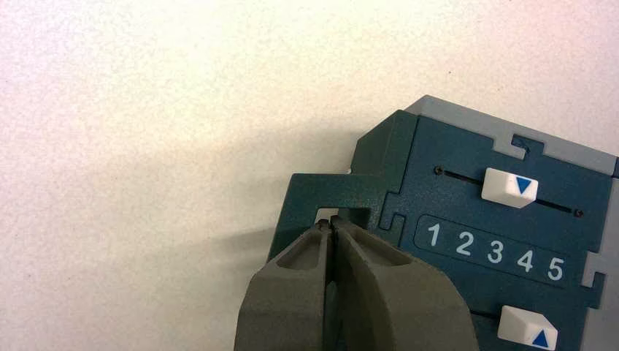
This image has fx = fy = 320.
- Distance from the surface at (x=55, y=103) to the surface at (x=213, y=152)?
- The distance from the surface at (x=213, y=152) to the surface at (x=55, y=103) is 10.9 centimetres.
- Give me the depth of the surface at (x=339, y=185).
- In this image, the depth of the surface at (x=339, y=185) is roughly 13.8 centimetres.
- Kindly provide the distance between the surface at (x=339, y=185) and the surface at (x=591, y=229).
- The surface at (x=591, y=229) lies at a distance from the surface at (x=339, y=185) of about 12.2 centimetres.
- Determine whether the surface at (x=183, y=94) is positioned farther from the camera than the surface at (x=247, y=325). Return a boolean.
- true
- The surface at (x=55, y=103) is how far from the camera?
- In camera coordinates, the surface at (x=55, y=103) has a depth of 20.9 centimetres.
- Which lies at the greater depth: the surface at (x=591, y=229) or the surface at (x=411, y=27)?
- Of the surface at (x=591, y=229) and the surface at (x=411, y=27), the more remote from the camera is the surface at (x=411, y=27).
